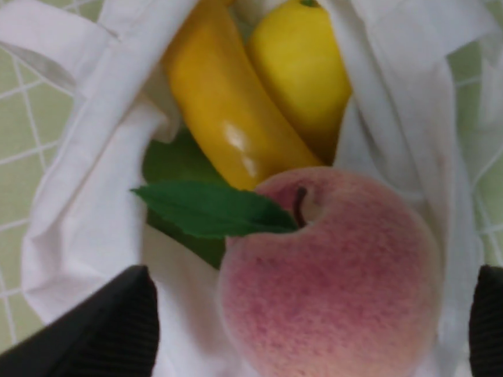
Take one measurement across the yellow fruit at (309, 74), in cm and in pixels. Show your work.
Actual size ~ 6.0 cm
Edge pixels: (273, 9), (339, 127)
Size in pixels = sqrt((339 - 273)**2 + (127 - 9)**2) = 135 px
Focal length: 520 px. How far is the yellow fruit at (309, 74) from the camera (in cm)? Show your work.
Depth = focal length * actual size / size in pixels = 520 * 6.0 / 135 = 23.1 cm
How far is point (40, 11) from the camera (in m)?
0.221
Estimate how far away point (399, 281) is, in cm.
14.8
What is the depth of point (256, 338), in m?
0.153
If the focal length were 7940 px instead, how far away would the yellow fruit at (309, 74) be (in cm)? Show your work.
Depth = focal length * actual size / size in pixels = 7940 * 6.0 / 135 = 352.9 cm
